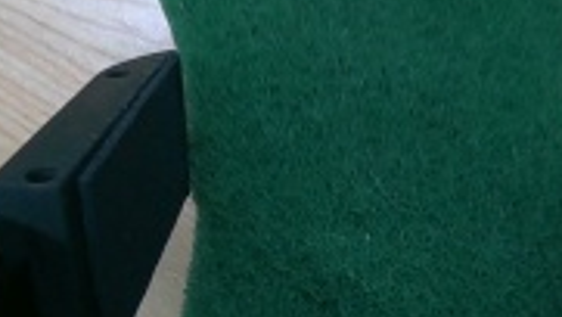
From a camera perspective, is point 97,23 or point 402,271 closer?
point 402,271

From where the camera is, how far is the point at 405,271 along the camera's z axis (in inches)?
3.36

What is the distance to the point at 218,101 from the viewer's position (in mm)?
101

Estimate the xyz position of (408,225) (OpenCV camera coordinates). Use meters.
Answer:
(0.017, 0.009, 0.088)

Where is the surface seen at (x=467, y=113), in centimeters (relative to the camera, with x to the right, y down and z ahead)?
(2.7, -0.6, 9.4)

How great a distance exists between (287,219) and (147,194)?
18 millimetres

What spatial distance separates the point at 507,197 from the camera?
88 millimetres

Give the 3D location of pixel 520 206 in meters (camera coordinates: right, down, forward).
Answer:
(0.032, 0.006, 0.088)

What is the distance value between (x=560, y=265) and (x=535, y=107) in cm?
2.3

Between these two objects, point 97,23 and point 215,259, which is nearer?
point 215,259

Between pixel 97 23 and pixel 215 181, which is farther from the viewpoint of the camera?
pixel 97 23

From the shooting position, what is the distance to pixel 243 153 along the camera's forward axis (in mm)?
97

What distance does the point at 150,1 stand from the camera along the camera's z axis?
14.4 cm

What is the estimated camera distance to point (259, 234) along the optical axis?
3.58 inches

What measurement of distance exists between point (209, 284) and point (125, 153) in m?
0.021

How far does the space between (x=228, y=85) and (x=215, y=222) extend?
0.82 inches

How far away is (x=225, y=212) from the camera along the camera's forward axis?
0.094 meters

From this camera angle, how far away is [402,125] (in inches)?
3.71

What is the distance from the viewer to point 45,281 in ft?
0.237

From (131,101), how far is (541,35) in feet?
0.197
